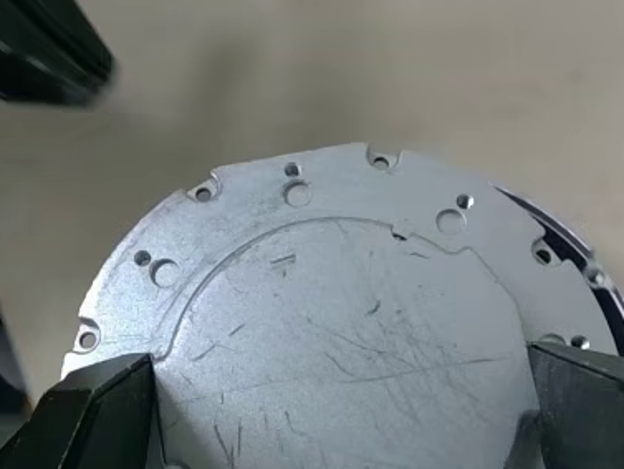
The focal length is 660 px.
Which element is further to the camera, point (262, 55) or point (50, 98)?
point (262, 55)

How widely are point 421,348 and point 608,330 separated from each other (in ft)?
0.10

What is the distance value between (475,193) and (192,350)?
0.05 m

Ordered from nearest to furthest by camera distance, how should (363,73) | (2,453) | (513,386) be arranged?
(2,453) < (513,386) < (363,73)

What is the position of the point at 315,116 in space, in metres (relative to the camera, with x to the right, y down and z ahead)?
(0.001, -0.031, 0.179)

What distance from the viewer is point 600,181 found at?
159 millimetres

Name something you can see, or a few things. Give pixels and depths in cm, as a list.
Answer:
- lid (307, 207): 10.4 cm

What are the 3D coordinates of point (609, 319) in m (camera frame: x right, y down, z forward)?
(0.049, 0.014, 0.109)

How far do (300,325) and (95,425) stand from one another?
0.04m

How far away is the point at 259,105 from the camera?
183mm

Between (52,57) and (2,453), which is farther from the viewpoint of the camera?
(52,57)

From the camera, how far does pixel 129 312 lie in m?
0.10

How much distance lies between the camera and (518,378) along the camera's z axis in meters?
0.10

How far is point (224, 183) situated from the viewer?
0.350 feet

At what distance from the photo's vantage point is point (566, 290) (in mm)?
102

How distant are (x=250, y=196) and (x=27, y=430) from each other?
5.1 cm

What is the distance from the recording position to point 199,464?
0.09 meters

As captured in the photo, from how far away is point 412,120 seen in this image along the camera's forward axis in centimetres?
17.4
